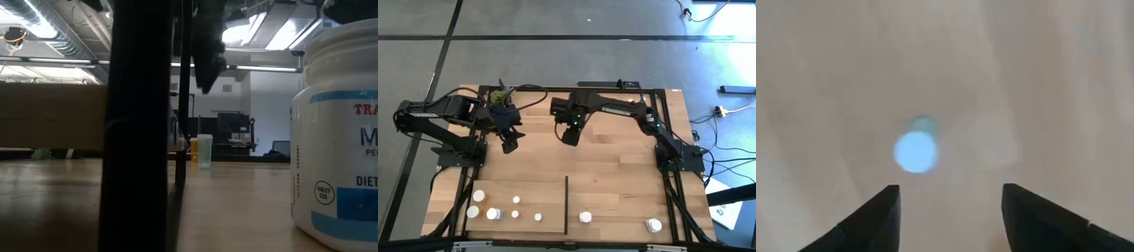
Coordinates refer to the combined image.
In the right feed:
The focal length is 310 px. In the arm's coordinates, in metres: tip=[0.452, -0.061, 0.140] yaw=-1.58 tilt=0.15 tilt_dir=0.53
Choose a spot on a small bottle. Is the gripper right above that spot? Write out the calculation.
Small bottle: at (916, 152)
Where the gripper would land: (947, 130)
Offset right in the picture ~ -0.019 m
Offset up in the picture ~ -0.002 m
Picture right, in the arm's axes = (cos(yaw), sin(yaw)) = (cos(-1.58), sin(-1.58)) = (-0.009, -1.000)
Picture up, in the arm's axes = (-sin(yaw), cos(yaw)) = (1.000, -0.009)
Move = offset right * picture right + offset up * picture up = -0.019 * (-0.009, -1.000) + (-0.002) * (1.000, -0.009) = (-0.002, 0.019) m
Goal = tip + move = (0.452, -0.061) + (-0.002, 0.019) = (0.450, -0.042) m
Length of the move = sqrt((-0.002)**2 + 0.019**2) = 0.019 m
Lined up (within 0.02 m)? 0.019 < 0.02, so yes
